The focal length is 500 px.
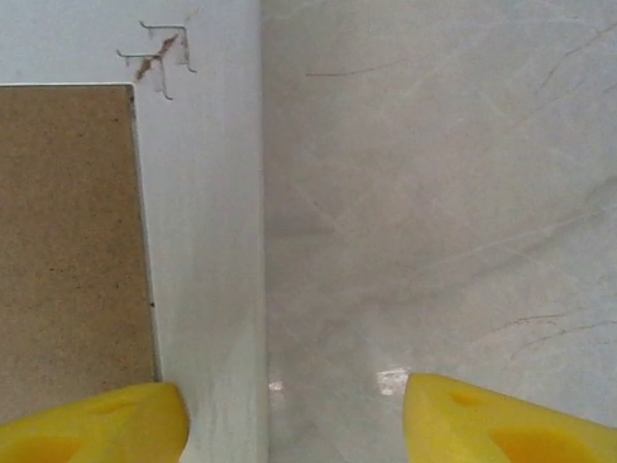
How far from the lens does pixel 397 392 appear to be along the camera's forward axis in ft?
0.397

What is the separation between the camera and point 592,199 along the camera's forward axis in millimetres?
106

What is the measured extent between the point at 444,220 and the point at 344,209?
0.021 meters

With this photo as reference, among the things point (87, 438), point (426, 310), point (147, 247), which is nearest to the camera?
point (87, 438)

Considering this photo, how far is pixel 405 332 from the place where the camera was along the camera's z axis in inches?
4.52

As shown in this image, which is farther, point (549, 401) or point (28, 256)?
point (549, 401)

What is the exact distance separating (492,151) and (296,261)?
0.149ft

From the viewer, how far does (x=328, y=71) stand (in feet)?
0.304

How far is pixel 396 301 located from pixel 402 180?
2.8 cm

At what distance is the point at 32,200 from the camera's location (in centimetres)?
9.5

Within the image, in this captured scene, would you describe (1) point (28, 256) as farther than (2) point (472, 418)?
Yes

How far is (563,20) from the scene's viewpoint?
0.092m

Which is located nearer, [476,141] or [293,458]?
[476,141]

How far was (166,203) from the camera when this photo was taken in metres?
0.088

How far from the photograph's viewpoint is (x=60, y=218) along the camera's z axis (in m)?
0.096

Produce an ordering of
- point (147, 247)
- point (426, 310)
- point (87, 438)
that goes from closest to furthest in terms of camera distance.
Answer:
point (87, 438) < point (147, 247) < point (426, 310)

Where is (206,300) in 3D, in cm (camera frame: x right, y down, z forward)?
(-1.9, 1.3, 9.4)

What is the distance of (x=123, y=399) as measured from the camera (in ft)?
0.259

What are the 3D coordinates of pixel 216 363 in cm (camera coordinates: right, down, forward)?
(-1.8, 2.6, 9.8)

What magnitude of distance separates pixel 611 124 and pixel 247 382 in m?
0.088

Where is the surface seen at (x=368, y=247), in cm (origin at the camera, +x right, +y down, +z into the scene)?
(1.3, 0.3, 10.6)

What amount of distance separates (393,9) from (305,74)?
19mm

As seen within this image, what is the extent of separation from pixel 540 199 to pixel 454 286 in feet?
0.083
